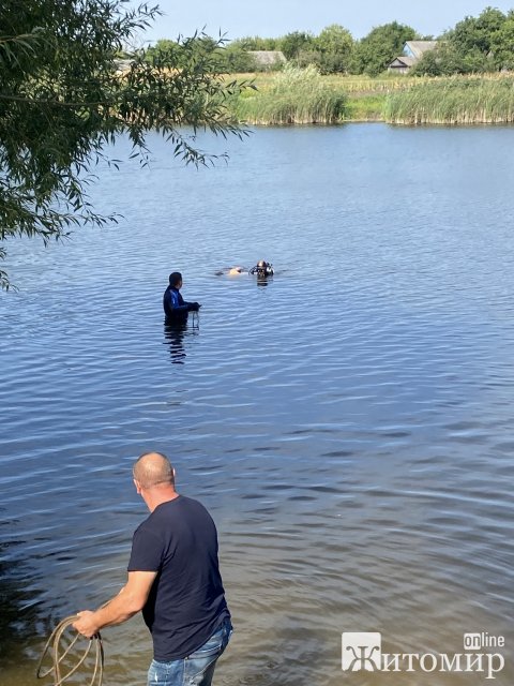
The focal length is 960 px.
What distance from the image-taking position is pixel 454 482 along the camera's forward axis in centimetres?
1195

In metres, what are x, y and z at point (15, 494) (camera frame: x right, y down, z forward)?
(-3.01, 1.89, 12.01)

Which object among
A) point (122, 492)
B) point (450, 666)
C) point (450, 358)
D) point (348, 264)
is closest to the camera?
point (450, 666)

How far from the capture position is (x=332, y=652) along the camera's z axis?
816 cm

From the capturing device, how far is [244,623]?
8.58m

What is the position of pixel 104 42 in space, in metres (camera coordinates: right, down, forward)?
(-1.73, -3.41, 10.95)

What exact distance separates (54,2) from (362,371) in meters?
9.25

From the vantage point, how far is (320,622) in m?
8.62

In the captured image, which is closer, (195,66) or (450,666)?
(450,666)

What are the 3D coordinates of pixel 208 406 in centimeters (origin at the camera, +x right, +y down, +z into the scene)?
(-79, 103, 1559)

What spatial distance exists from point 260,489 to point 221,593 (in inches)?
251

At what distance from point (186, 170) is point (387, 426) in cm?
3923

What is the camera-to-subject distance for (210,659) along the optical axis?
5.56 metres

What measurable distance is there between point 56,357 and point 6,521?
7728 mm

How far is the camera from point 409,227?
1284 inches

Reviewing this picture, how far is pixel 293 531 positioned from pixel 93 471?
11.2 feet

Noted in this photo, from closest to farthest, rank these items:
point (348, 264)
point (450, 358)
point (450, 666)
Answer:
1. point (450, 666)
2. point (450, 358)
3. point (348, 264)

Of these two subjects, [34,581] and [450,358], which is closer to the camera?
[34,581]

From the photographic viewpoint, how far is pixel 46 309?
2269cm

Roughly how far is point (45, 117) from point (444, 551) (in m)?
6.14

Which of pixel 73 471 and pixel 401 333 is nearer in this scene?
pixel 73 471

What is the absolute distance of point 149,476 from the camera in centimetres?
543

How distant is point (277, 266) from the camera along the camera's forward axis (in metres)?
27.3
